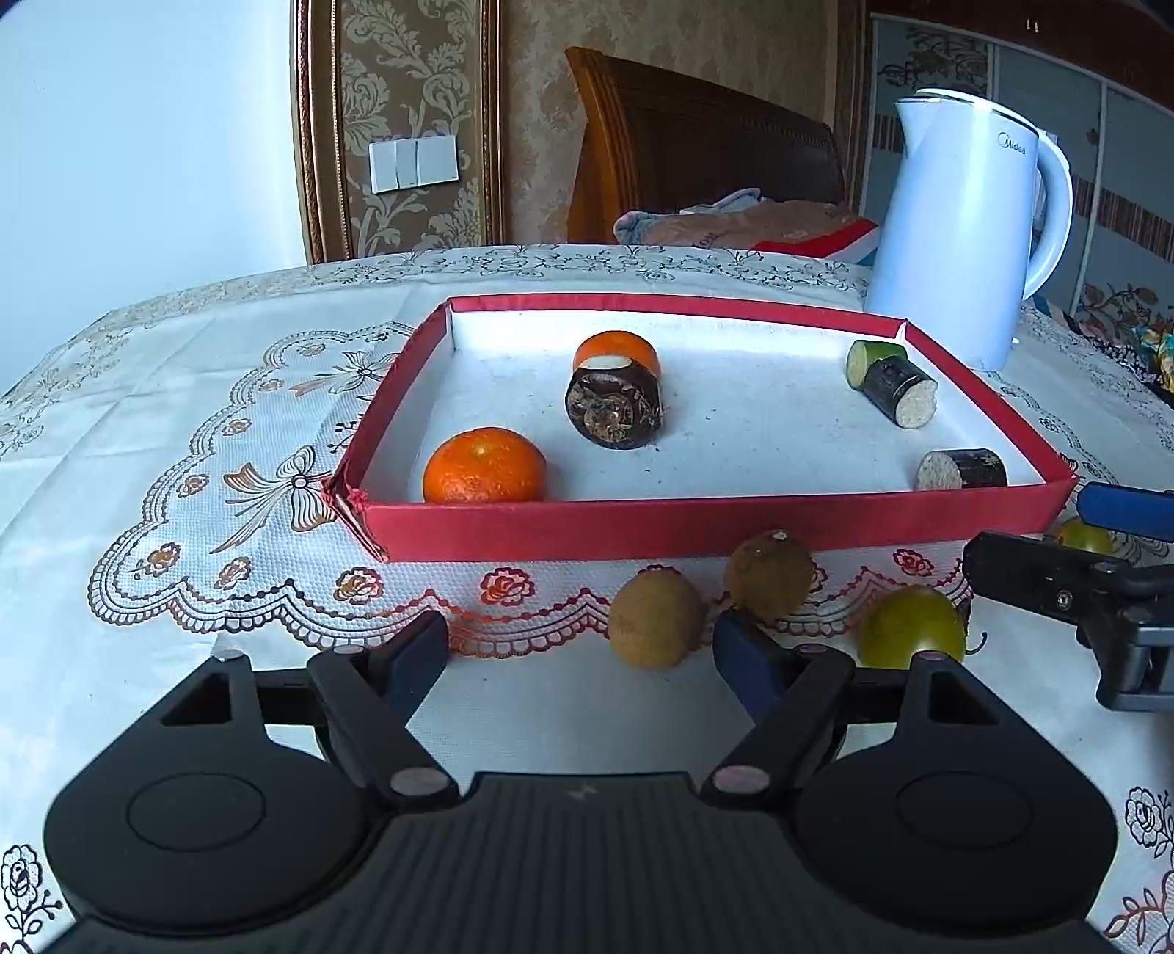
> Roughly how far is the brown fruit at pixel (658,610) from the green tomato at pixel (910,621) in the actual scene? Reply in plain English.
Straight-line distance, the brown fruit at pixel (658,610) to the green tomato at pixel (910,621): 3.0 inches.
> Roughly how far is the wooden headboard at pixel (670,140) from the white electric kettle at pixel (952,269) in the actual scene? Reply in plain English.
Straight-line distance, the wooden headboard at pixel (670,140) to the white electric kettle at pixel (952,269): 42.4 inches.
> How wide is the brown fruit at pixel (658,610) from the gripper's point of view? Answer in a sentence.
The brown fruit at pixel (658,610) is approximately 1.1 inches in width.
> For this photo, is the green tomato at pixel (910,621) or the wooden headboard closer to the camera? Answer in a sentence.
Depth-wise, of the green tomato at pixel (910,621) and the wooden headboard, the nearer is the green tomato.
